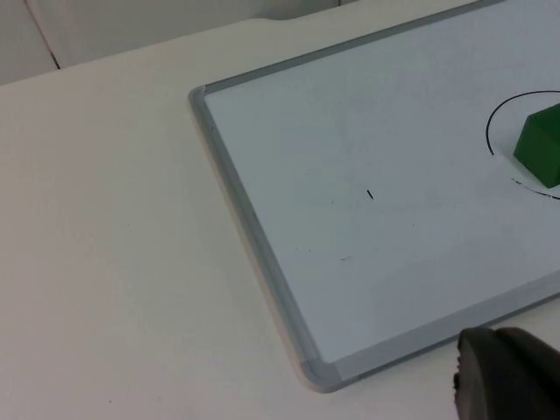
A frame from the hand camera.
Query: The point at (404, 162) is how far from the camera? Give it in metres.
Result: About 0.529 metres.
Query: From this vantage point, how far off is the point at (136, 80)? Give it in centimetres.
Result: 66.8 centimetres, roughly.
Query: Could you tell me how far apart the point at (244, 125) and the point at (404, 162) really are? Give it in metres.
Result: Straight line: 0.180 metres.
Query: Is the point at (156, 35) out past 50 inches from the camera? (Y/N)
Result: N
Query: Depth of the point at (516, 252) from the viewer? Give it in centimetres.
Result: Maybe 45.0 centimetres.
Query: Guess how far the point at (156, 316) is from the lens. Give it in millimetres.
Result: The camera is 447 millimetres from the point at (156, 316).
